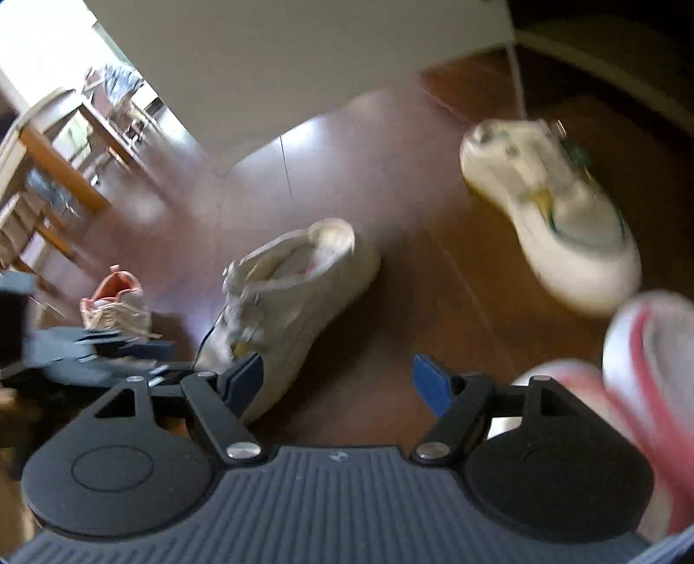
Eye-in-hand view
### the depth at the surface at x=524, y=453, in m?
About 0.051 metres.

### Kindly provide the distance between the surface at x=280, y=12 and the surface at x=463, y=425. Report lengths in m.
About 0.325 metres.

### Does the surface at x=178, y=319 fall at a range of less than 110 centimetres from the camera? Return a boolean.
True

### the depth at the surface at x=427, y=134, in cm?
About 45.0 centimetres.

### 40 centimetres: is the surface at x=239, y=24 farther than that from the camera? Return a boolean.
False

